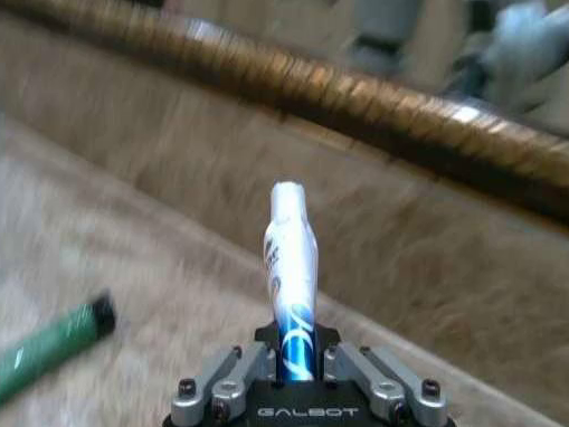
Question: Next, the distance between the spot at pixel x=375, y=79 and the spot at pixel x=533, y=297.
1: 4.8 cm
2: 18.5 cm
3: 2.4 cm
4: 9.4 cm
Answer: 2: 18.5 cm

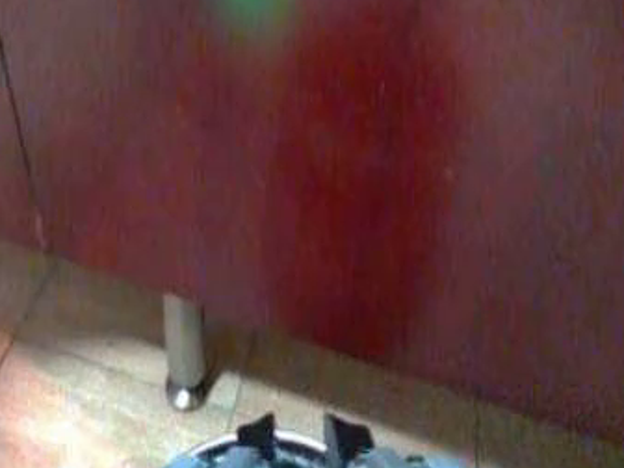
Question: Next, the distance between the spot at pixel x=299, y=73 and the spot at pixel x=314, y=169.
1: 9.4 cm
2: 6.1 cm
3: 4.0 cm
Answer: 2: 6.1 cm

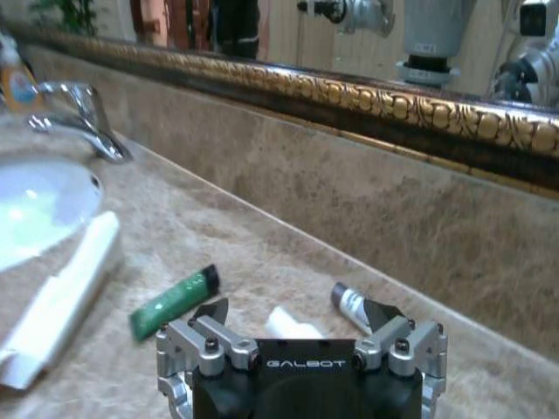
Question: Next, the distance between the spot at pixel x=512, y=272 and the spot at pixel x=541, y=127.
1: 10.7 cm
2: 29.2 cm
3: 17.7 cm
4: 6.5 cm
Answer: 1: 10.7 cm

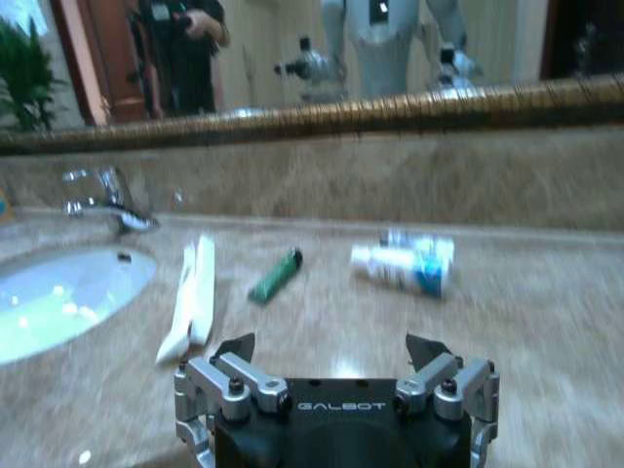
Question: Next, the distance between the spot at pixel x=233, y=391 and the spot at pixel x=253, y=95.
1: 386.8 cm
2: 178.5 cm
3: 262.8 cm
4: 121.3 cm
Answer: 3: 262.8 cm

